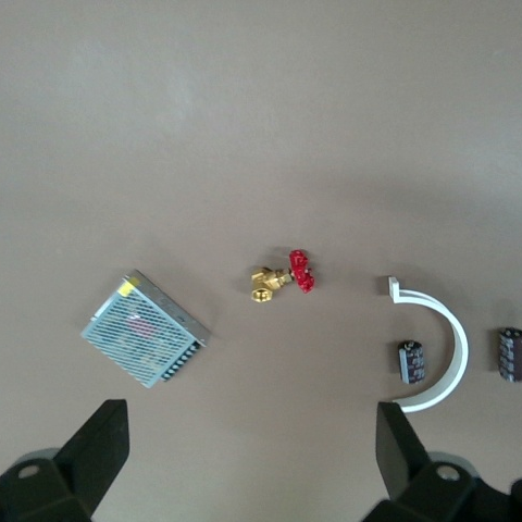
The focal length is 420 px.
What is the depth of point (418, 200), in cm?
49.6
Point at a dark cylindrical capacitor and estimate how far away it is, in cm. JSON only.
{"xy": [512, 339], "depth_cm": 51.1}
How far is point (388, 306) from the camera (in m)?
0.53
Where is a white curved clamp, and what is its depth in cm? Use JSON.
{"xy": [438, 392], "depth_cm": 54.3}
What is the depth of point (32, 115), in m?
0.49
